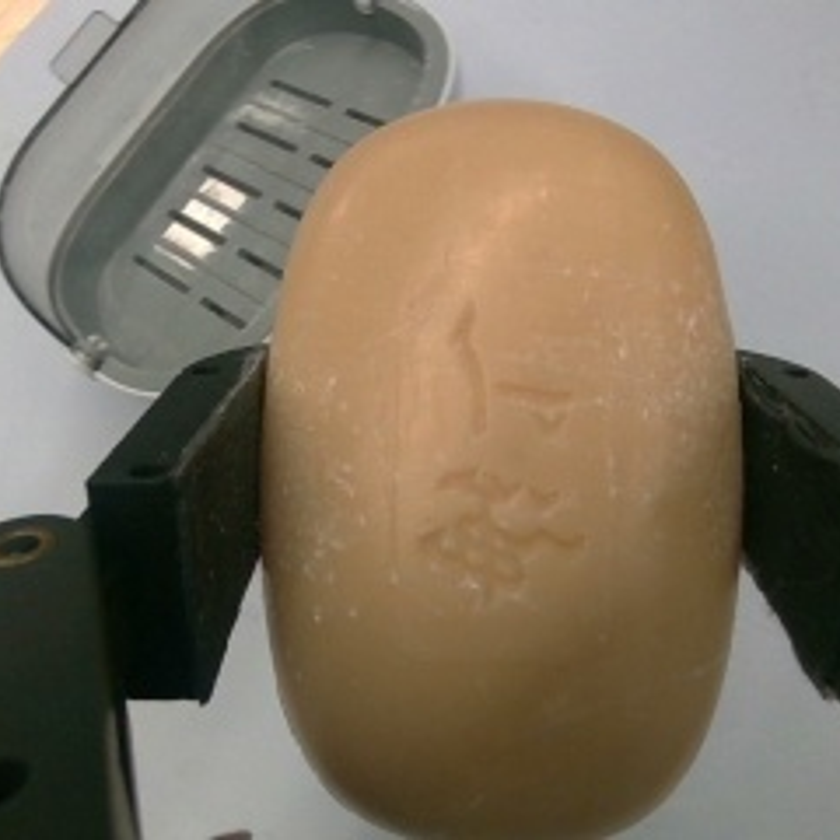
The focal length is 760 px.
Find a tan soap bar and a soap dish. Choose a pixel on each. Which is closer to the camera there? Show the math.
Tan soap bar: at (502, 470), depth ≈ 8.2 cm
Soap dish: at (173, 162), depth ≈ 21.9 cm
Depths: 8.2 < 21.9
Closer to the camera: tan soap bar
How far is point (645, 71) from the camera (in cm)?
24.0
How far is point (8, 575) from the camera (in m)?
0.07
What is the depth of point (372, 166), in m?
0.10
